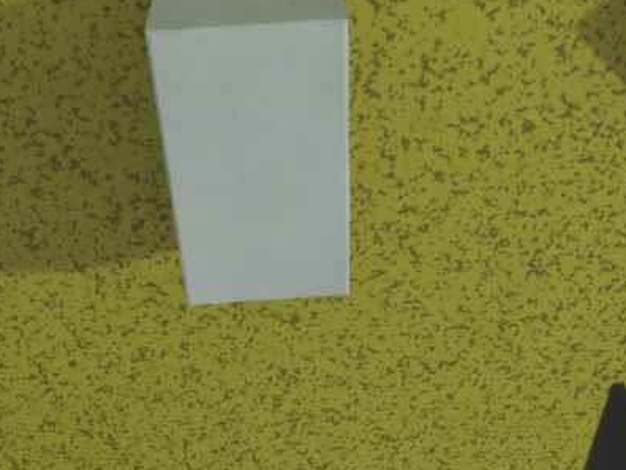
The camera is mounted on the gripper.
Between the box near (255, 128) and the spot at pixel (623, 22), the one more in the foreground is the box near (255, 128).
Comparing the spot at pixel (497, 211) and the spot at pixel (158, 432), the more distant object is the spot at pixel (158, 432).
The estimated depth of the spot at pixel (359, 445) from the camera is 31.9 centimeters.
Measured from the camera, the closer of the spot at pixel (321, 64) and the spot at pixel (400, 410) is the spot at pixel (321, 64).
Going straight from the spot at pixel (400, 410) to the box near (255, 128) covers 15.5 centimeters.
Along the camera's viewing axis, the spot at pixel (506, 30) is 22.7 centimeters out.
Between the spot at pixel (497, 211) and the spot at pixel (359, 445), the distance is 11.3 centimeters.
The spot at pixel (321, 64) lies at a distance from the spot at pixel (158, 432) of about 17.6 centimeters.
